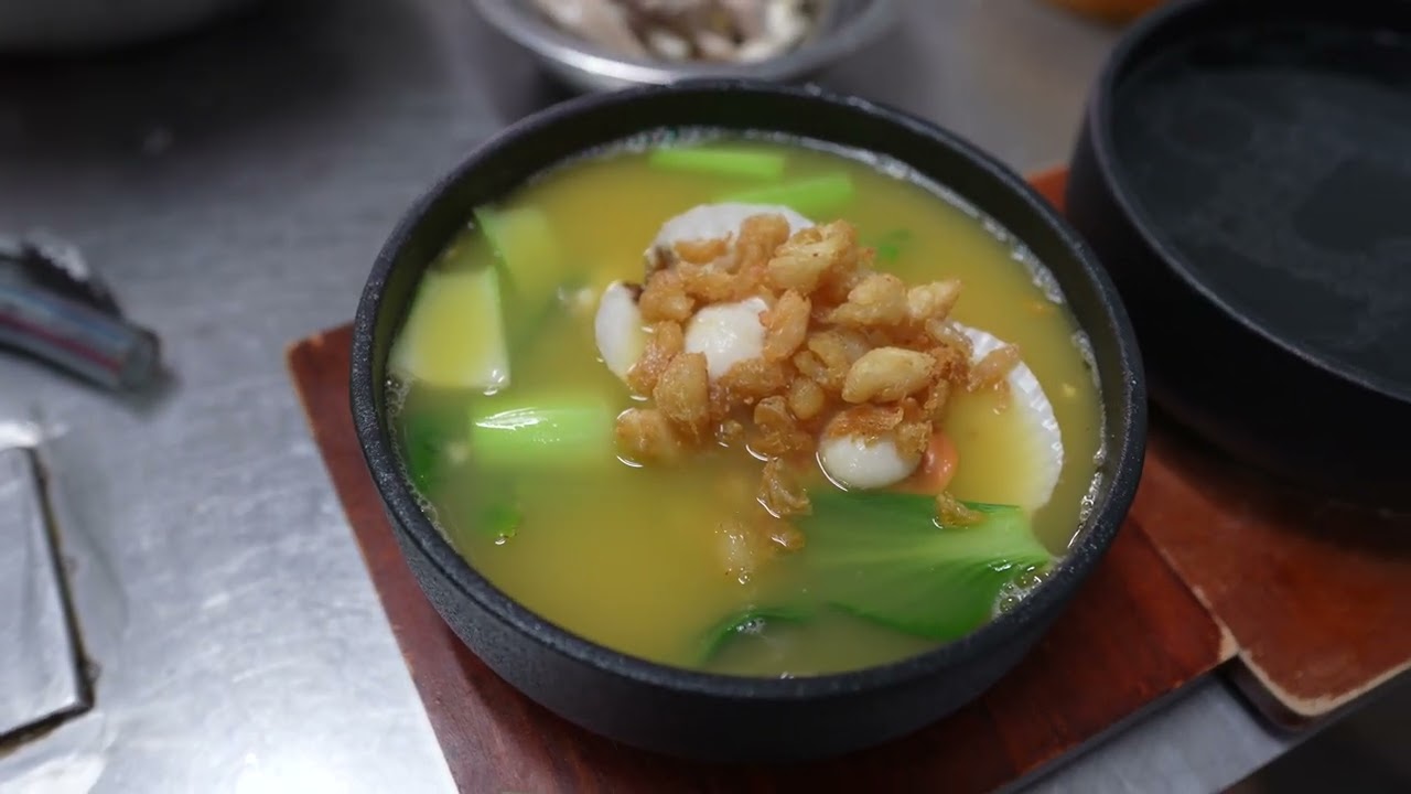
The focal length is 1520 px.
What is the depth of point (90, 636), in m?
0.41
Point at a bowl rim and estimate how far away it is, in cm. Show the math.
Location: (734, 684)
Edges: (351, 396), (1140, 463)
Apparent size = √((1140 - 351)² + (463 - 396)²) = 792 px
Actual size ≈ 17.8 cm
Depth = focal length × actual size / apparent size = 1520 × 17.8 / 792 = 34.2 cm
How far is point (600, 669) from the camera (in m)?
0.32
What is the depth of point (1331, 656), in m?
0.40
